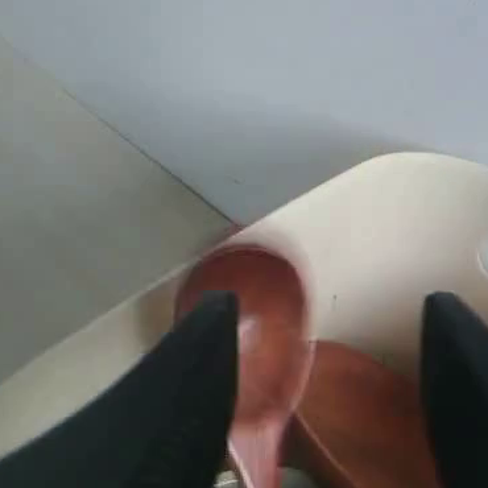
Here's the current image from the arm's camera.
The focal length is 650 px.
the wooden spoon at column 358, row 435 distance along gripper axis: 10 cm
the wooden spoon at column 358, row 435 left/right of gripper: right
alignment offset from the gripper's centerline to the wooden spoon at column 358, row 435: right: 1 cm and down: 12 cm
